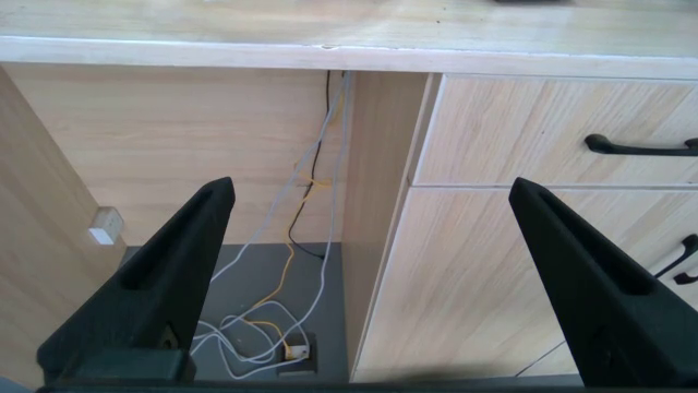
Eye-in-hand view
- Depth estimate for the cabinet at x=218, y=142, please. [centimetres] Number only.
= 96
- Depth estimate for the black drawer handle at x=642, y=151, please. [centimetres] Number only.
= 34
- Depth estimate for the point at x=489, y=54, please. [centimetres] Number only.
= 27
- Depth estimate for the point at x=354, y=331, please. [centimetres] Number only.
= 84
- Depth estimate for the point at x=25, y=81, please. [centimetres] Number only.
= 80
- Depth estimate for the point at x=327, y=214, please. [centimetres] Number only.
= 120
